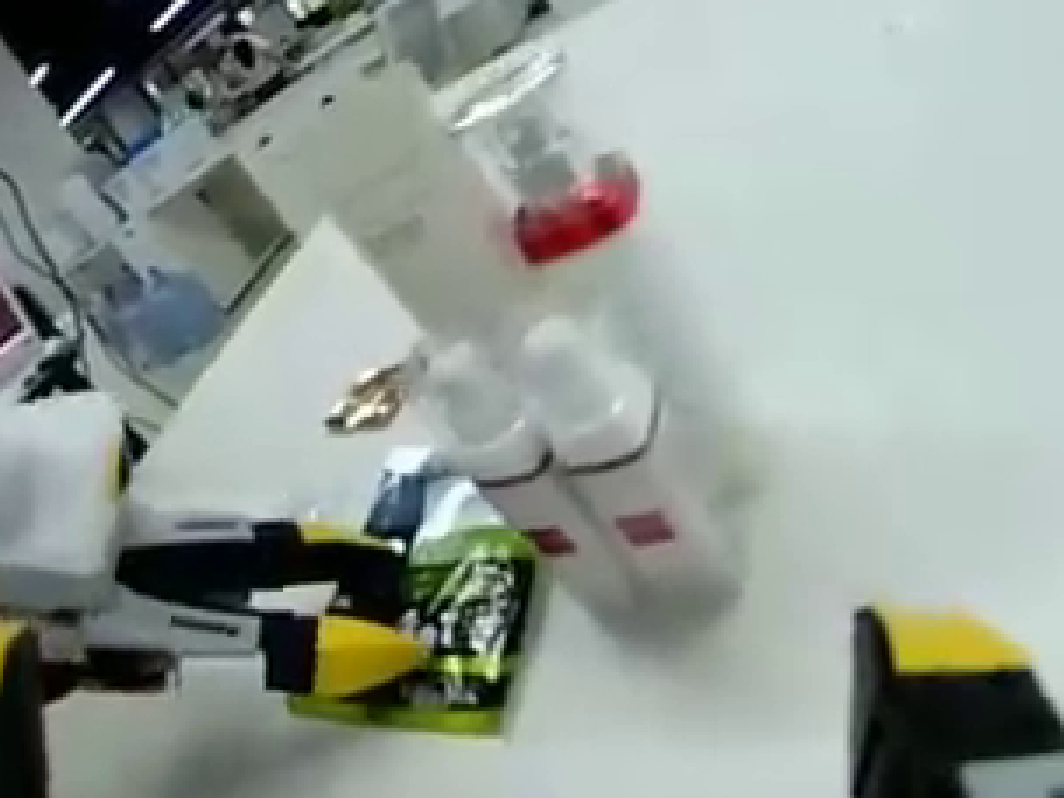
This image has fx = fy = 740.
Q1. What does the small white bottle located at x=610, y=428 measure across in cm? Round it. Number only.
A1. 3

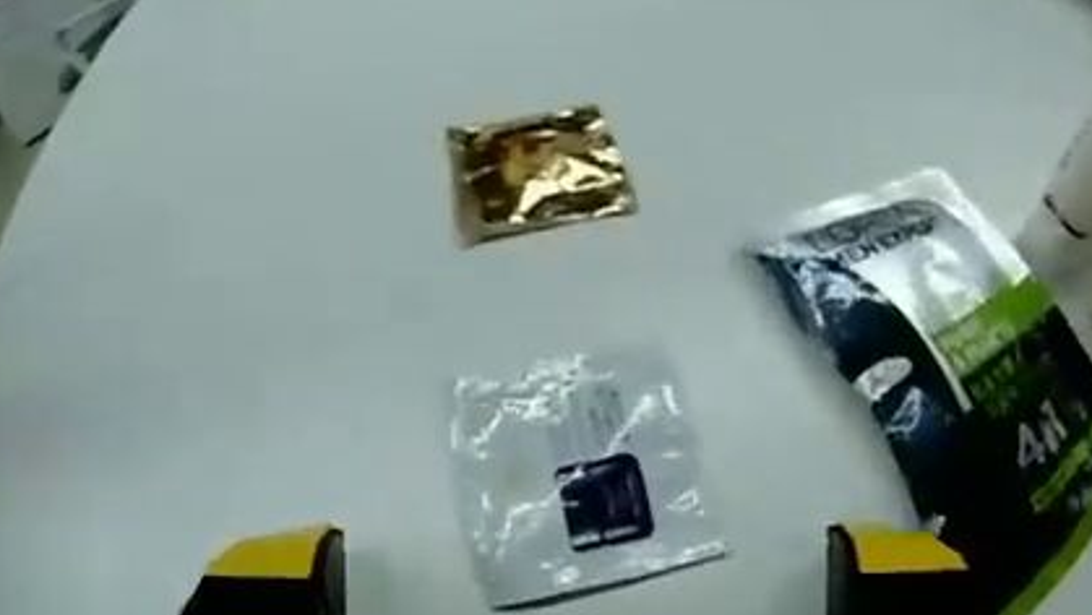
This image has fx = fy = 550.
Q2. What does the gold foil sachet measure across in cm? Round it. Number only.
A2. 6

